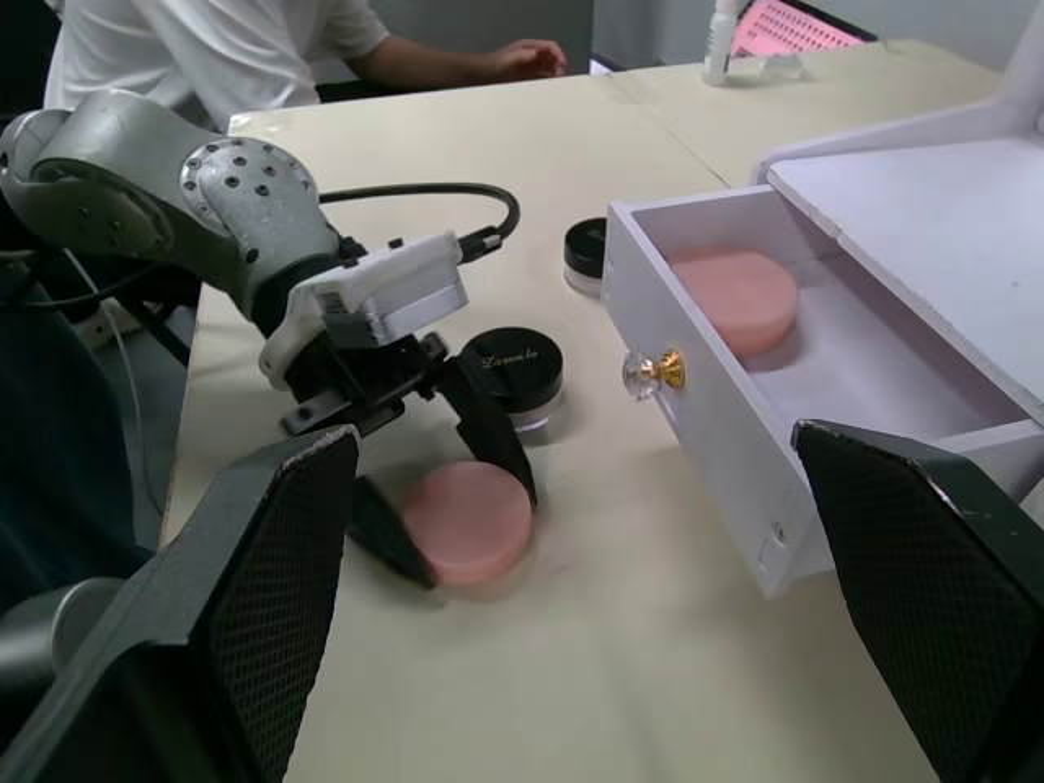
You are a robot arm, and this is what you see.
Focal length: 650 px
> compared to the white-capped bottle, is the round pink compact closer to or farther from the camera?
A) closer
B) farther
A
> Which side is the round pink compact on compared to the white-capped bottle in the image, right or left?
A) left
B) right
A
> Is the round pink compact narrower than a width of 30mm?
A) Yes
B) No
B
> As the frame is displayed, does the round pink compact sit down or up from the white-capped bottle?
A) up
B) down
B
